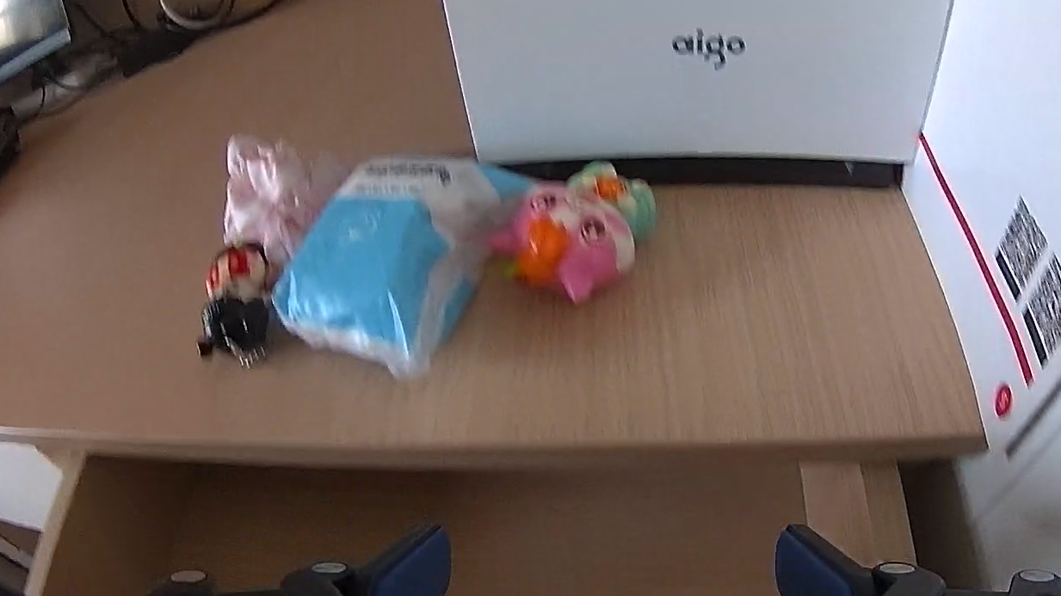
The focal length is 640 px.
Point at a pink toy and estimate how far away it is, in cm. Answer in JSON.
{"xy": [570, 242], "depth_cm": 23.2}
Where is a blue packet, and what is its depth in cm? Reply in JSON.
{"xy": [384, 273], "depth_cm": 21.6}
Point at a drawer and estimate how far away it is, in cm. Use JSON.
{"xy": [570, 564], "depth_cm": 31.5}
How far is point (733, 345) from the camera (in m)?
0.239
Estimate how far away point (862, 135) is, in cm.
26.3
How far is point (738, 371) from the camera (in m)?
0.232
